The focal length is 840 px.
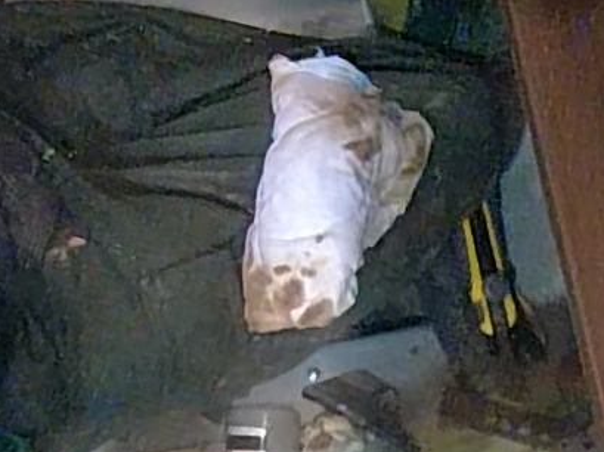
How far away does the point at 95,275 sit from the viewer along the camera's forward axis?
0.49 metres

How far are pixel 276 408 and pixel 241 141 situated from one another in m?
0.19

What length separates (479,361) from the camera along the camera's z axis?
2.060 feet

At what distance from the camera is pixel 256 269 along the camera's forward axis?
0.49 metres

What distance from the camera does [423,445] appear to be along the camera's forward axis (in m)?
0.62

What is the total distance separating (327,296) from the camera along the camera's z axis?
467 mm

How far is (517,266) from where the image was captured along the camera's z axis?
613 millimetres

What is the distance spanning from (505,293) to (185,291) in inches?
9.85

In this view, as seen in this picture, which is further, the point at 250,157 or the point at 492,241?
the point at 492,241

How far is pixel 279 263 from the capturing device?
0.48 meters

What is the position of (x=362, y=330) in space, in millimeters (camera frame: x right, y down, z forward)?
(45, 77, 628)

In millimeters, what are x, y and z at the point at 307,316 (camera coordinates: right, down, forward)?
(3, 50, 467)

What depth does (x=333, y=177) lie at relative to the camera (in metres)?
0.49

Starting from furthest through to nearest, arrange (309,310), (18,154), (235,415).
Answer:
(235,415) → (18,154) → (309,310)

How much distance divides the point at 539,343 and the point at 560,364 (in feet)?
0.07

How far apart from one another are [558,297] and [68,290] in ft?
1.13

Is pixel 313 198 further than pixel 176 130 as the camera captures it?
No

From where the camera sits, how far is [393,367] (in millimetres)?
629

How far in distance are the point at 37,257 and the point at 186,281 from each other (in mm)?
87

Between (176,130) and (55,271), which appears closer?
(55,271)

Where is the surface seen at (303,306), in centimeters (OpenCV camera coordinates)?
(0.1, 4.5, 47.0)

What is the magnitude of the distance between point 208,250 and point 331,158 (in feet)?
0.30

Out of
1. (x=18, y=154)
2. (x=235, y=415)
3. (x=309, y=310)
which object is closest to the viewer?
(x=309, y=310)
